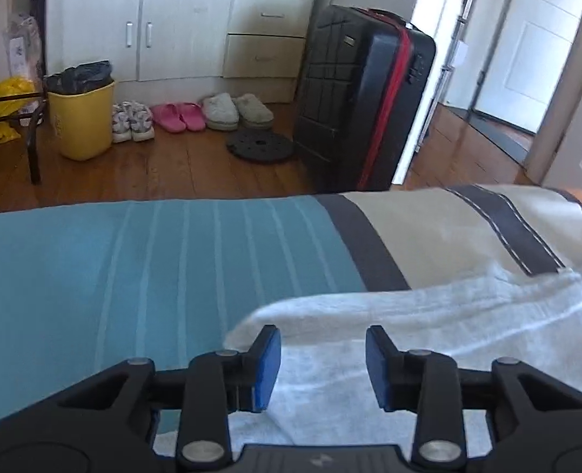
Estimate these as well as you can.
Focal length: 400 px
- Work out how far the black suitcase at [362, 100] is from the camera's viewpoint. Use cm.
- Approximately 91.1 centimeters.
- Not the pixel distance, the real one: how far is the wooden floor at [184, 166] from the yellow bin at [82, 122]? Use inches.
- My estimate is 14.1 inches.
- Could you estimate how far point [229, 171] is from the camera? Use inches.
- 48.7 inches from the camera.
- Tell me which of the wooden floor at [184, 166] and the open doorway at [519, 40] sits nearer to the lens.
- The wooden floor.
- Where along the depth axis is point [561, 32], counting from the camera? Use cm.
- It's 186.7 centimeters away.
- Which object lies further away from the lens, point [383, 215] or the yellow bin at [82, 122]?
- The yellow bin at [82, 122], I'd say.
